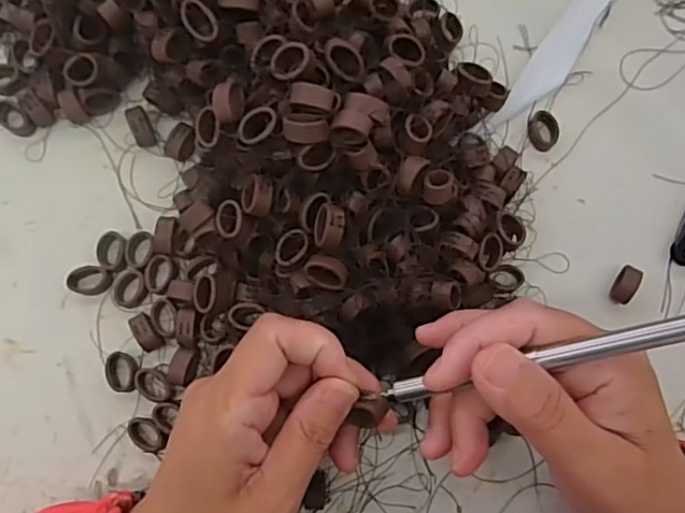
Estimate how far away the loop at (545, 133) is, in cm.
34.7
